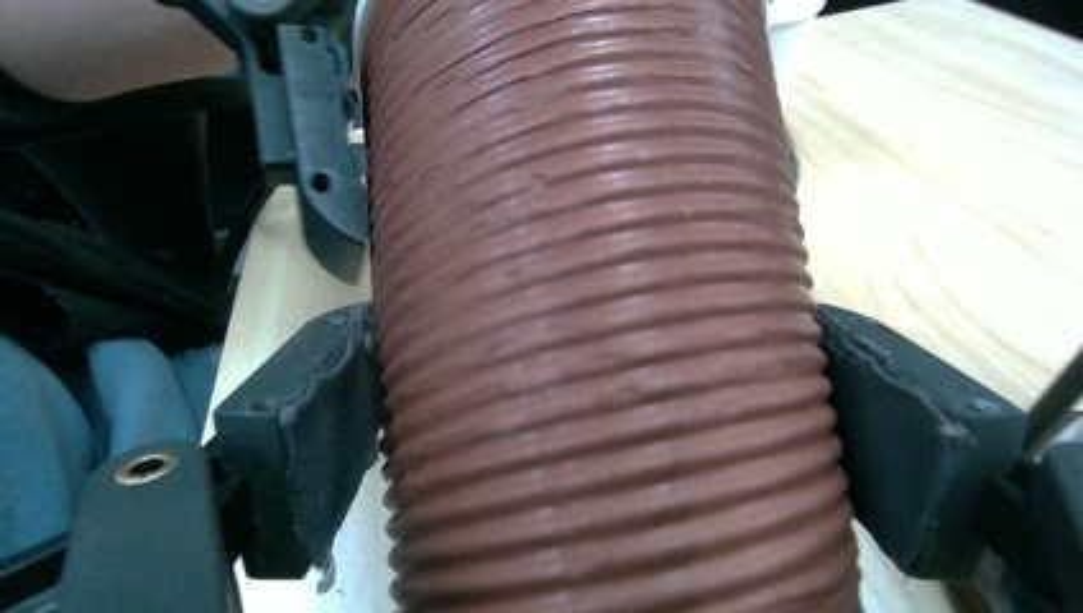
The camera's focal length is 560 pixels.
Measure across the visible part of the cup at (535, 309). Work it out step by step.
True size: about 6.2 cm
Endpoints: (375, 316), (809, 298)
Size in pixels = sqrt((809 - 375)^2 + (316 - 298)^2) = 434 px
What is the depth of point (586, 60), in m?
0.070
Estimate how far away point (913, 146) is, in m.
0.331
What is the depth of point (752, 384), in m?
0.064
